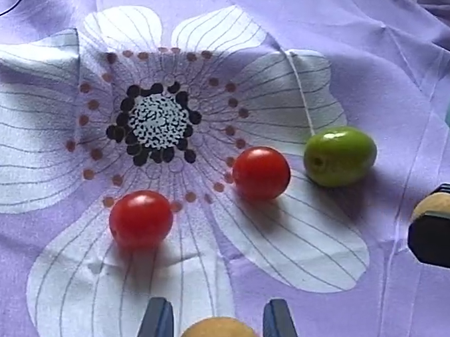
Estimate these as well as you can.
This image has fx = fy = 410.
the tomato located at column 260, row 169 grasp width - 2.9cm
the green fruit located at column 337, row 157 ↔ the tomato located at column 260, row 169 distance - 4.4cm
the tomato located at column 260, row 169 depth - 19.5cm
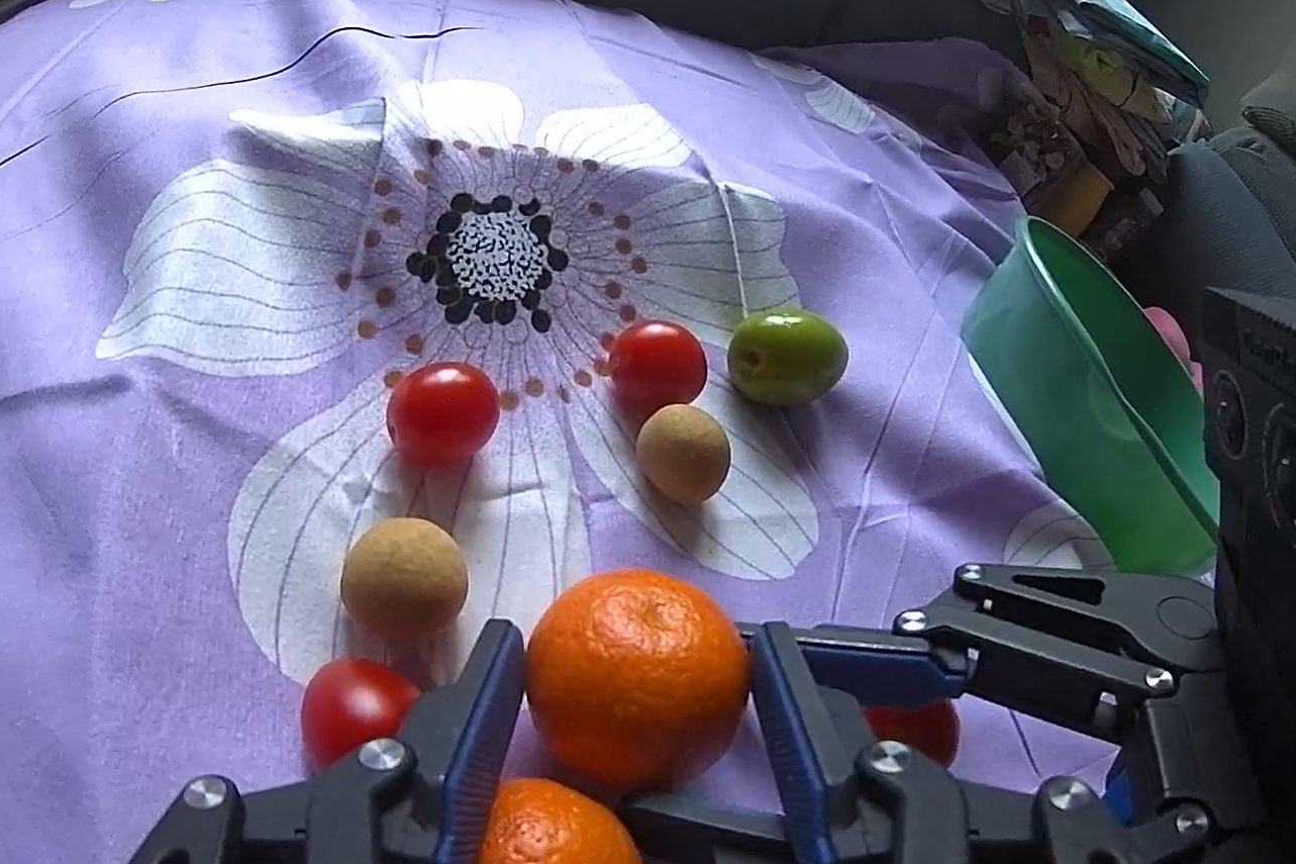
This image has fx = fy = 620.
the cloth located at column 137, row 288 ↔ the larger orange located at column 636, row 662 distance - 14.7cm
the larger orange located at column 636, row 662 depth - 10.3cm
